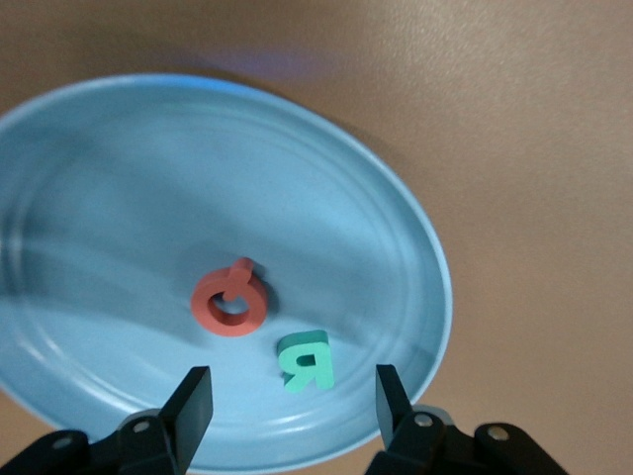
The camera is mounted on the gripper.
**Which direction, left or right, aligns the end effector with the blue plate @ (145, 180)?**
Left

**In the image, to point at the blue plate @ (145, 180), up or down for the end effector?**
Up

